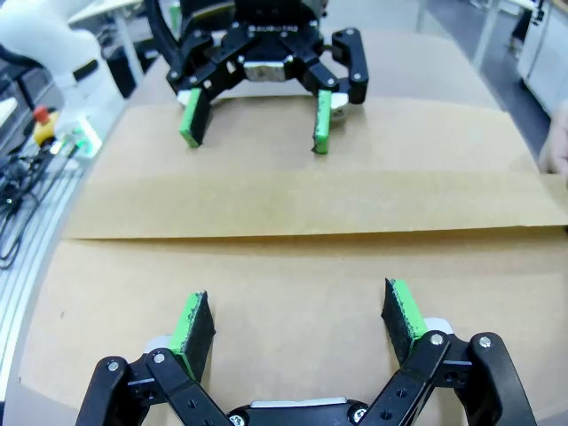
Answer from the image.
When the surface at [108, 216] and the surface at [171, 163] are compared by distance to the camera, the closer is the surface at [108, 216].
The surface at [164, 376] lies at roughly 8.4 cm from the camera.
Comparing the surface at [383, 17] and the surface at [44, 361], the more distant object is the surface at [383, 17].
From the viewpoint of this photo, the surface at [333, 170] is 19.2 cm away.
The z-distance from the camera to the surface at [448, 169] is 20.0 cm.
The distance from the surface at [448, 169] to the surface at [44, 361] is 28.5 cm.
Measured point to point, the surface at [333, 170] and the surface at [108, 216] are 14.5 cm apart.
